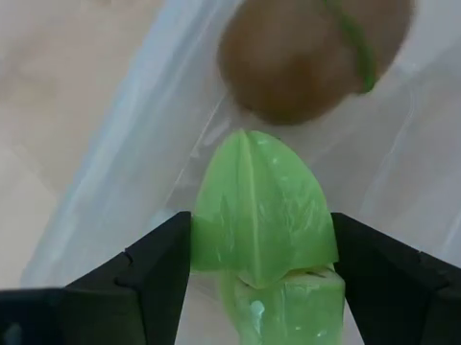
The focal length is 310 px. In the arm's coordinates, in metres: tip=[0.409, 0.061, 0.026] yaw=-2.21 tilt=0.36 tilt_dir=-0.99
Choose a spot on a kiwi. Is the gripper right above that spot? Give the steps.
Kiwi: at (309, 49)
Where the gripper would land: (265, 229)
Gap right in the picture ≈ 0.010 m
Gap up in the picture ≈ 0.057 m
Picture right, in the arm's axes = (cos(yaw), sin(yaw)) = (cos(-2.21), sin(-2.21)) = (-0.597, -0.803)
Picture up, in the arm's axes = (-sin(yaw), cos(yaw)) = (0.803, -0.597)
Move = gap right · picture right + gap up · picture up = 0.010 · (-0.597, -0.803) + 0.057 · (0.803, -0.597) = (0.040, -0.042) m
Target = tip + move = (0.409, 0.061) + (0.040, -0.042) = (0.449, 0.019) m
Distance to move = √(0.040² + (-0.042)²) = 0.058 m
Lined up (within 0.02 m)? 0.058 ≥ 0.02, so no
